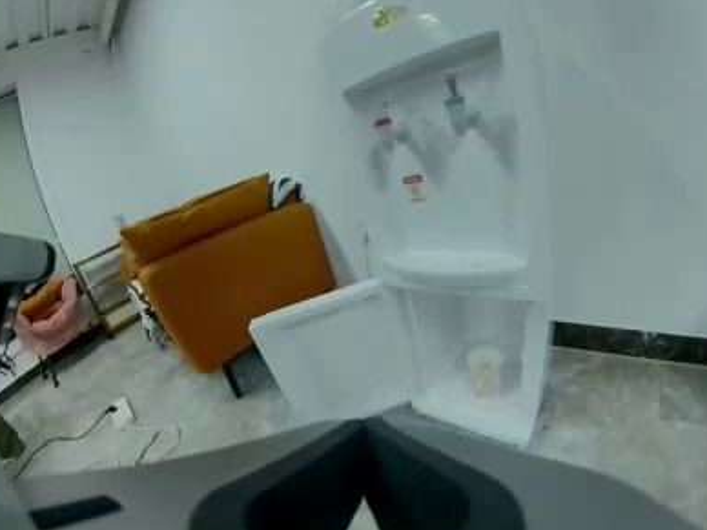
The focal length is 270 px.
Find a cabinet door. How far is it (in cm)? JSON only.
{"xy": [332, 350], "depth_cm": 58.9}
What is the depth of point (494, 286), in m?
0.370
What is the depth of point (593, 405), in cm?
52.6
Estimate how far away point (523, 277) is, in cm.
34.5
